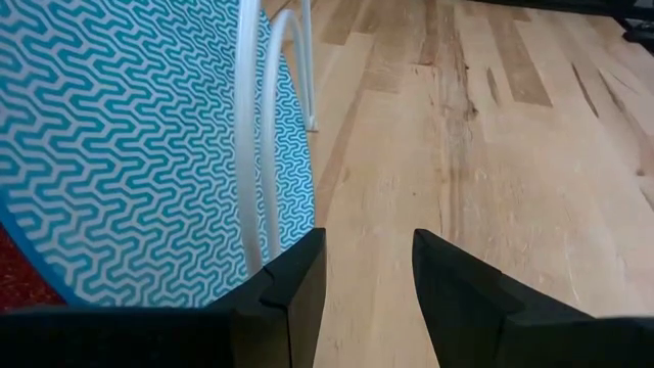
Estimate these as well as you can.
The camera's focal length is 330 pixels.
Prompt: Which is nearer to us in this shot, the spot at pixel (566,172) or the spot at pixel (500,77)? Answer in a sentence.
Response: The nearer to the camera, of the spot at pixel (566,172) and the spot at pixel (500,77), is the spot at pixel (566,172).

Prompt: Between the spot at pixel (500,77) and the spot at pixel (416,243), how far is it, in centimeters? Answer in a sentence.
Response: Going straight from the spot at pixel (416,243) to the spot at pixel (500,77) covers 41.8 cm.

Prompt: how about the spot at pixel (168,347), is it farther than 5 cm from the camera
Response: no

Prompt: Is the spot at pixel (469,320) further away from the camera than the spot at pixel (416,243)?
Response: no

